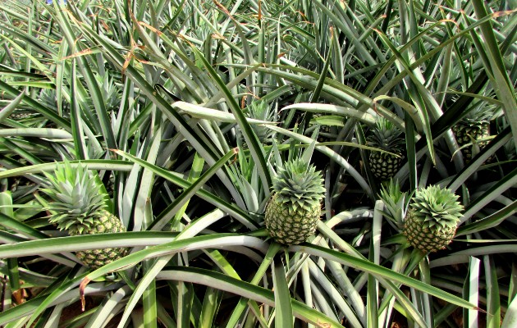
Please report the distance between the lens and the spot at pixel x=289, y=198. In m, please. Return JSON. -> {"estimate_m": 0.974}
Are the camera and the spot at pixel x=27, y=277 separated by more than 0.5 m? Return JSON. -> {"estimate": true}
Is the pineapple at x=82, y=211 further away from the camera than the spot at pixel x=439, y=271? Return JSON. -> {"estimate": false}
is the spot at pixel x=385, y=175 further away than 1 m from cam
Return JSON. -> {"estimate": true}
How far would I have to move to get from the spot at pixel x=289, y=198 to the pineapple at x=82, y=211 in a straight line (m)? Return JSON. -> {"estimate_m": 0.448}
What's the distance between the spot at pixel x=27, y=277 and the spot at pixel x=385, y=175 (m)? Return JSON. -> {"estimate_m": 0.994}
